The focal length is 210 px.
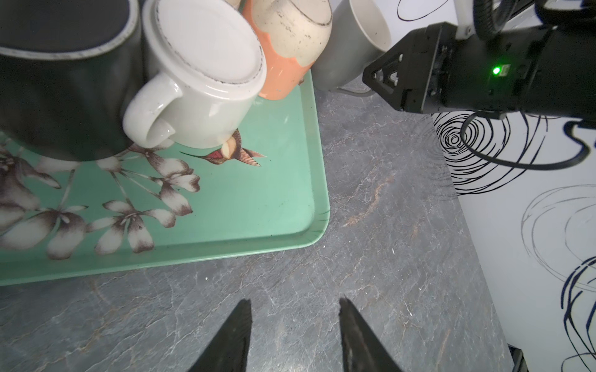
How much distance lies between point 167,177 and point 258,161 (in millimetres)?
89

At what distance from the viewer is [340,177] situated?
30.8 centimetres

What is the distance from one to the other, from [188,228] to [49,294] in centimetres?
8.5

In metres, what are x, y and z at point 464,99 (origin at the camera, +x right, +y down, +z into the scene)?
(0.148, -0.073, 0.182)

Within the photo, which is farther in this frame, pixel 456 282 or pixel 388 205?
pixel 456 282

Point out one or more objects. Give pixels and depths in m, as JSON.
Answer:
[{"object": "white mug", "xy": [206, 73], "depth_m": 0.132}]

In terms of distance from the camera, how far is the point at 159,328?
154mm

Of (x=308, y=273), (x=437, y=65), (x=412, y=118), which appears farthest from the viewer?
(x=412, y=118)

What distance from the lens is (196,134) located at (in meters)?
0.174

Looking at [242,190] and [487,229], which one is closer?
[242,190]

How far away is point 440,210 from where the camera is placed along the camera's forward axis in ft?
1.519

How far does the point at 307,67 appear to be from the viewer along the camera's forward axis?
23.2cm

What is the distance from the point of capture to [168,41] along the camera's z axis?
12.3cm

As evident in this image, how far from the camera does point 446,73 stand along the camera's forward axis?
18.6 cm

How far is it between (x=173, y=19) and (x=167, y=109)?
0.170ft

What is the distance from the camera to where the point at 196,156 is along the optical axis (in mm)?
196

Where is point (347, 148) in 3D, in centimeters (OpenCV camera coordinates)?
(8.3, -5.9, 33.4)

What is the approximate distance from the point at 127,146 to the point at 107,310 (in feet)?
0.366
